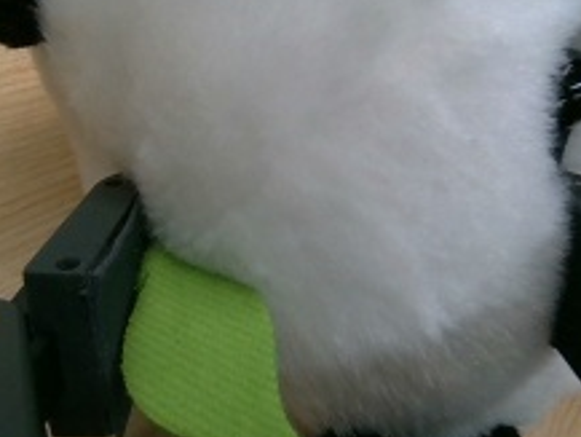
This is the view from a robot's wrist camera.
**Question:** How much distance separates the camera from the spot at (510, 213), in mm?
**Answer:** 87mm

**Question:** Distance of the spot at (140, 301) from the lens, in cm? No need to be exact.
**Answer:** 8cm

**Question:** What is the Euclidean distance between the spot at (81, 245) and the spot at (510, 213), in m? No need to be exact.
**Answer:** 0.06m

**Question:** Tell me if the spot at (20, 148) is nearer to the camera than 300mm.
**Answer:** yes

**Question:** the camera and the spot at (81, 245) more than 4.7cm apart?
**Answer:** yes

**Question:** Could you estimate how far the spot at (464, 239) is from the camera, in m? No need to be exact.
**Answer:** 0.09m

